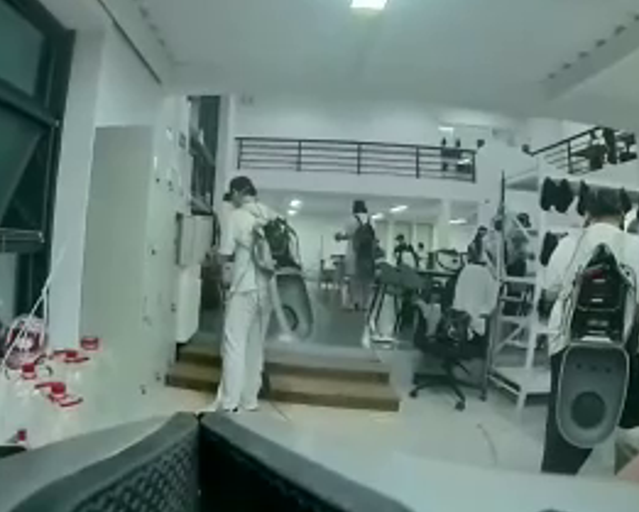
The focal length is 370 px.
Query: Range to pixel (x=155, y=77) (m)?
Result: 2.90
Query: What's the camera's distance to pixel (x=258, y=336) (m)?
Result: 2.41
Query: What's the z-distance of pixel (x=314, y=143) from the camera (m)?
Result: 5.67
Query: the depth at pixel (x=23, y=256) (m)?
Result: 1.81
